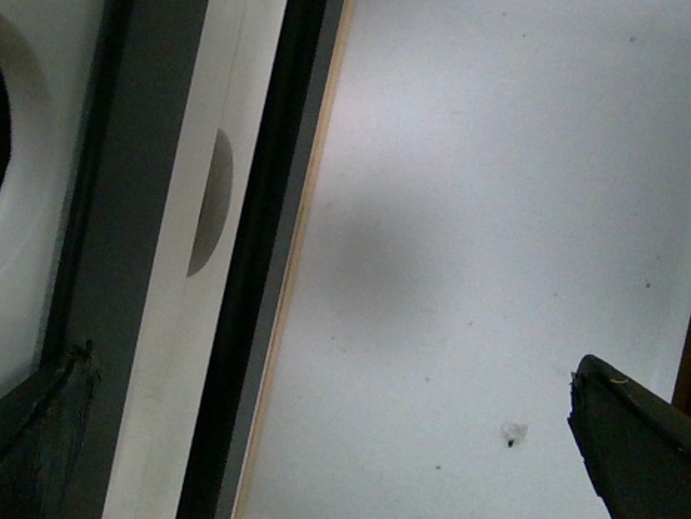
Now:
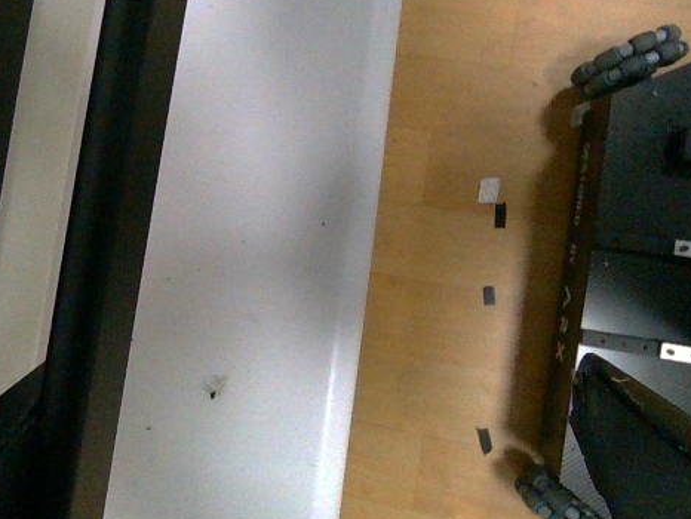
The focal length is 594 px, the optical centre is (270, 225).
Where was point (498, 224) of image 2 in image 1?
hidden
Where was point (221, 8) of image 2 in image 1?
[545, 54]
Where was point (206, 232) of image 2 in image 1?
[515, 281]
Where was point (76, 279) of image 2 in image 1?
on the gripper
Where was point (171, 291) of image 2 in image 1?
[471, 337]
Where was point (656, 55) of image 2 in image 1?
out of view
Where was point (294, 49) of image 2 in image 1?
[626, 103]
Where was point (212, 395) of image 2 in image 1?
[510, 443]
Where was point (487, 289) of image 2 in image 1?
hidden
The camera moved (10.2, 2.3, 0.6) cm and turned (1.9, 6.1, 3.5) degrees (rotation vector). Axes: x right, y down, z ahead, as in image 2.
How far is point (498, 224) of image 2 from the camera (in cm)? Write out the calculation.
Match in image 1: hidden, so can't triangulate
Estimated depth ≈ 91.9 cm
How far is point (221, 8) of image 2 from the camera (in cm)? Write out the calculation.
Match in image 1: (545, 54)
Lens distortion: small
Without the rotation = (545, 54) rotated by (-1.9, -6.1, -3.5) degrees = (460, 68)
Shift in x = 460 − 221 = 239 px
Pixels from centre = 460 − 270 = 190 px
Depth = (focal length × move right − pixels from centre × move ahead) / shift = (594 × 10.2 − 190 × 0.6) / 239 = (6058.8 − 114) / 239 = 5944.8 / 239 = 24.9 cm
